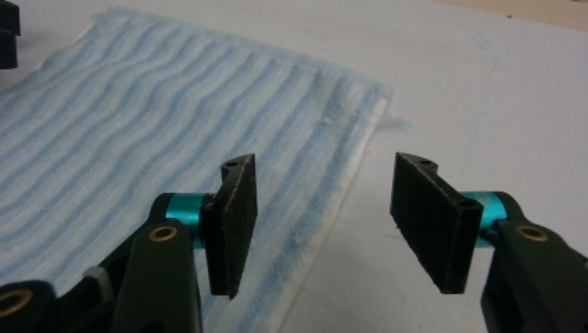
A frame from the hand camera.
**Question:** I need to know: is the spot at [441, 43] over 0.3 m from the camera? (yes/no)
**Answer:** No

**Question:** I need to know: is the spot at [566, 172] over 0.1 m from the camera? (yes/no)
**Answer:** Yes

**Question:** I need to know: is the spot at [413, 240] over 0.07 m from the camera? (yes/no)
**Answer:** Yes

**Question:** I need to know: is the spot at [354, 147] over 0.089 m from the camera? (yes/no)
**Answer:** Yes

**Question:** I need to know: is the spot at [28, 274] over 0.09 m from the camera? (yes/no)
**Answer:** Yes

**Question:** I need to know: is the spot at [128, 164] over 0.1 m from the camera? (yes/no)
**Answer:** Yes

